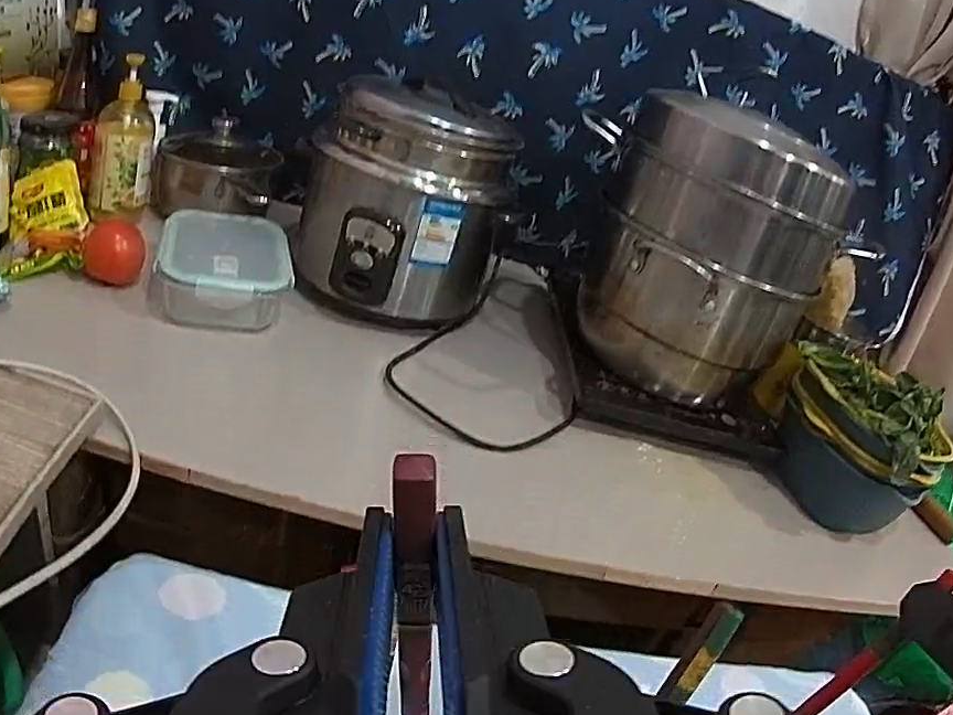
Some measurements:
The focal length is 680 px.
1. Suppose someone pokes the stacked steamer pot at (716, 262) so it slides left in the picture; does it go away from the centre or toward the centre of the frame?
Toward the centre.
2. Which direction word would mislead someone about where the steel rice cooker is relative to the tomato at (113, 249), right or left?
Left.
3. From the camera's view, the space between the tomato at (113, 249) and the steel rice cooker lies on which side of the steel rice cooker, right or left?
Left.
